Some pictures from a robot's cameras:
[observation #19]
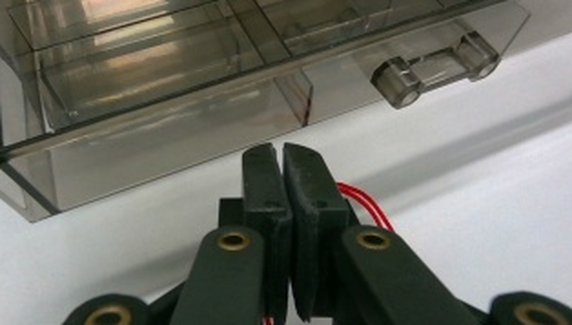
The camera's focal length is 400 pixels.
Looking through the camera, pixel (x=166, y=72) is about 167 mm away.
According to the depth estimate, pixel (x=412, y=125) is 165 mm from the camera.
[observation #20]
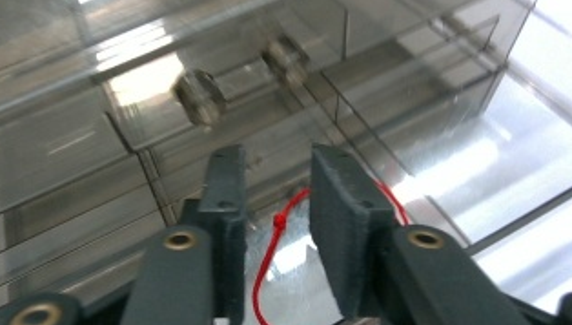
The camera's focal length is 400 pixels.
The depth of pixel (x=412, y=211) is 175 mm.
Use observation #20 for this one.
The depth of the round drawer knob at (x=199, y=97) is 98 mm.
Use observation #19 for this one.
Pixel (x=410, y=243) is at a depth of 136 mm.
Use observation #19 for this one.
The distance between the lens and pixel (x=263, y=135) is 95 mm.
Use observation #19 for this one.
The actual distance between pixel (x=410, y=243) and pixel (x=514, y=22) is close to 74 mm.
